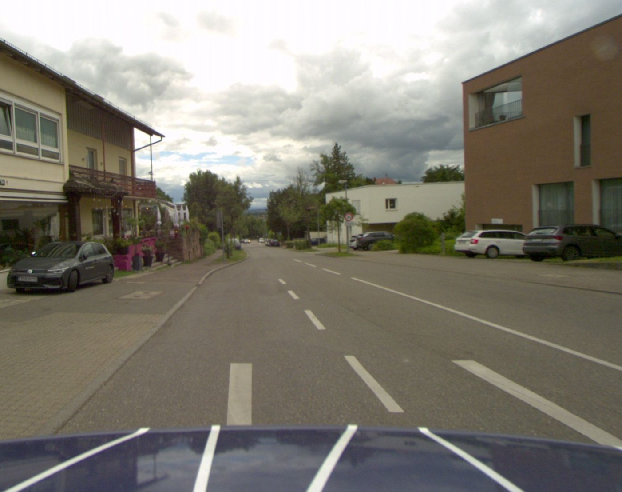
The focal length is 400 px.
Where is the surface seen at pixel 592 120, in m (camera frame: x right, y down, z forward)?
(12.84, -6.08, 22.77)

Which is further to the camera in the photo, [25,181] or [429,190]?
[429,190]

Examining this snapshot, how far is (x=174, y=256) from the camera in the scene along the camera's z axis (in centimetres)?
2422

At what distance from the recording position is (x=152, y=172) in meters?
23.3

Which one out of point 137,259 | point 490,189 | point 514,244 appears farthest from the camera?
point 490,189

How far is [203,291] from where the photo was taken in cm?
1225

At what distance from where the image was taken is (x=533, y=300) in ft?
35.1

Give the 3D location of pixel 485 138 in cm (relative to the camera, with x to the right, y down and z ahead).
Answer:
(1048, -694, 2876)

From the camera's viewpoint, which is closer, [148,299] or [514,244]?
[148,299]

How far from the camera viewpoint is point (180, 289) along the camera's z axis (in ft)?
40.8

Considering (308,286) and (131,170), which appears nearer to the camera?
(308,286)

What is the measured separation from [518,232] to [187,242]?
20.3 m

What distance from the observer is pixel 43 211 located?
40.8ft

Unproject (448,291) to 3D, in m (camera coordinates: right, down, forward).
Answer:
(3.38, 1.18, 11.94)

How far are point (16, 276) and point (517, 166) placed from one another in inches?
1049

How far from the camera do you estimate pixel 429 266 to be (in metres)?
20.3

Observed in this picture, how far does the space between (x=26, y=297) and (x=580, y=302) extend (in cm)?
1364

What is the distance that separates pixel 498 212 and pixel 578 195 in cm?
491

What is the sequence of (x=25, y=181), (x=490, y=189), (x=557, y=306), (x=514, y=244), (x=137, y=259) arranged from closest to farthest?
1. (x=557, y=306)
2. (x=25, y=181)
3. (x=137, y=259)
4. (x=514, y=244)
5. (x=490, y=189)

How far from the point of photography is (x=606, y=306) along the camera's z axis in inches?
398

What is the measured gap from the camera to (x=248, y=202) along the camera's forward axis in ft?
98.2

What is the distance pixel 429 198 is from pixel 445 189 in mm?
2164

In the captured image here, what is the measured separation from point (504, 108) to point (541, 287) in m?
18.3
